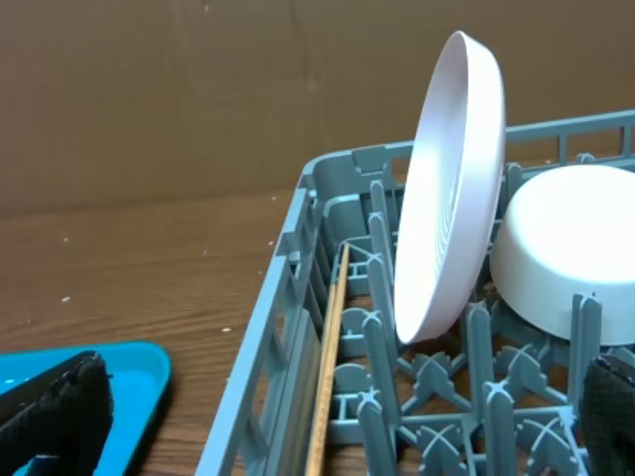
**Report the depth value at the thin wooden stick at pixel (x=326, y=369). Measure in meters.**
about 0.308 meters

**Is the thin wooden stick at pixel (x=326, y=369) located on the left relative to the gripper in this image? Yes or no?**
yes

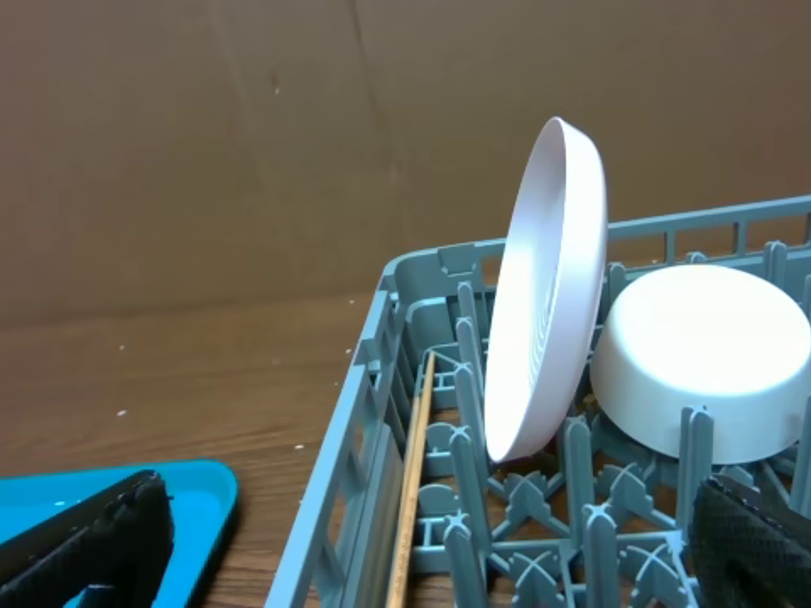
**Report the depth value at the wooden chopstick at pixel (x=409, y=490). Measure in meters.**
about 0.308 meters

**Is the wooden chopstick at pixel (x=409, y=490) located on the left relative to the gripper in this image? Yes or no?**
yes

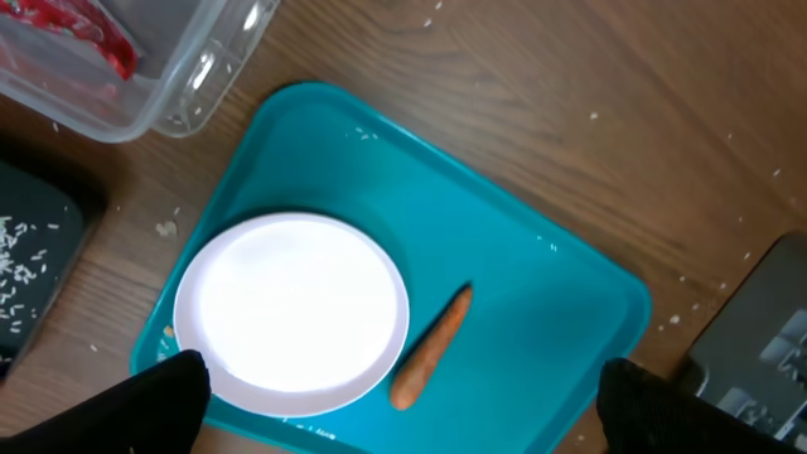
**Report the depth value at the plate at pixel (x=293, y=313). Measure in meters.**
about 0.346 meters

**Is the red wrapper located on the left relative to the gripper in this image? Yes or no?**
yes

